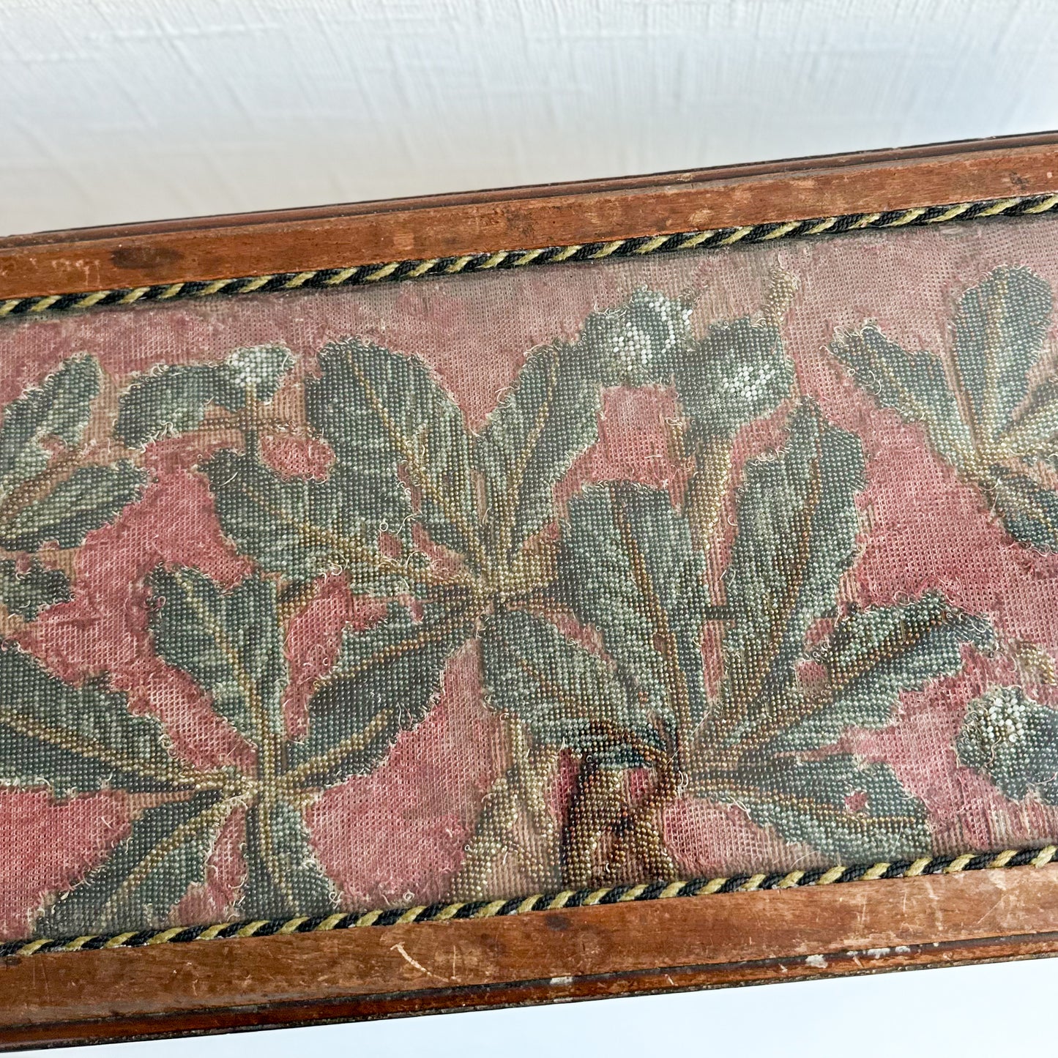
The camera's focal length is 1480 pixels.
The distance from the camera to the black and gold braided cord at 534,903 is 29.5 centimeters.
